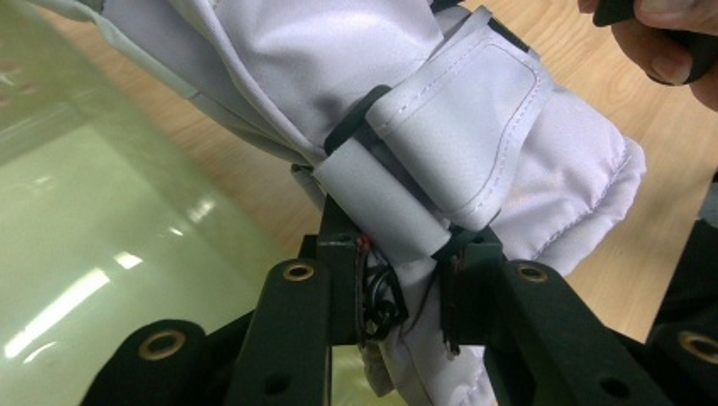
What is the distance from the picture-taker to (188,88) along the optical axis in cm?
9.6

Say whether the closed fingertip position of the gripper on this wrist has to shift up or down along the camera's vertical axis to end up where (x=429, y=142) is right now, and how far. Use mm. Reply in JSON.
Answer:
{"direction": "up", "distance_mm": 20}

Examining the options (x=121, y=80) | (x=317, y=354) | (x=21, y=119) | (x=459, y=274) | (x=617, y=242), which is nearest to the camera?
(x=317, y=354)

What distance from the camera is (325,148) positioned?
0.086m

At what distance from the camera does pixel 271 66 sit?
81mm

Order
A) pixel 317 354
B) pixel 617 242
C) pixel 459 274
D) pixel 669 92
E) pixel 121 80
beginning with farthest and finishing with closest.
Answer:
pixel 669 92
pixel 617 242
pixel 121 80
pixel 459 274
pixel 317 354

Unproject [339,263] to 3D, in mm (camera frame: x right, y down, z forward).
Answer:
(-4, 13, 79)

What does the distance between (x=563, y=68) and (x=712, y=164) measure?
0.585 feet

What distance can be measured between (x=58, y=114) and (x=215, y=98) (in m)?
0.209

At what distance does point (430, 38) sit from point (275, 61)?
0.124 feet

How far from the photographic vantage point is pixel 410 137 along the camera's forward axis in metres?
0.074

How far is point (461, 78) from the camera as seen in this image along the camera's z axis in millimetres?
81

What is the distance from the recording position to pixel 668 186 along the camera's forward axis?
0.341 m

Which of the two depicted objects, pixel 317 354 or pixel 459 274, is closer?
pixel 317 354

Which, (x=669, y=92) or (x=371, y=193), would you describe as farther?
(x=669, y=92)

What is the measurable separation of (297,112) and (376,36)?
0.99 inches

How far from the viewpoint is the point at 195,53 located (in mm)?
91

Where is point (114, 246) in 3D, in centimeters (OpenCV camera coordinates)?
(-14.1, 2.5, 21.1)

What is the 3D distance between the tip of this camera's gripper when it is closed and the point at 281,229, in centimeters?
14.1

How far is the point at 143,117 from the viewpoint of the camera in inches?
9.71

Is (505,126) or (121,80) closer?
(505,126)

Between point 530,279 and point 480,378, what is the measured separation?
34mm

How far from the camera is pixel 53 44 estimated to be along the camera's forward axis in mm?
251

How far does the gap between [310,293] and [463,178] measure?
0.038m

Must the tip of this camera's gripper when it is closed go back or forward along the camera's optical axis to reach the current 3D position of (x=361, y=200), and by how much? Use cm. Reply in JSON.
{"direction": "back", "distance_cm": 3.2}

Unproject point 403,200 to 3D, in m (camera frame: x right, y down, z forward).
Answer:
(0.010, -0.001, 0.080)

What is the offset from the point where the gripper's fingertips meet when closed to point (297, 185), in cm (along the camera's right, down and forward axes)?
(-5.2, -2.0, 14.1)
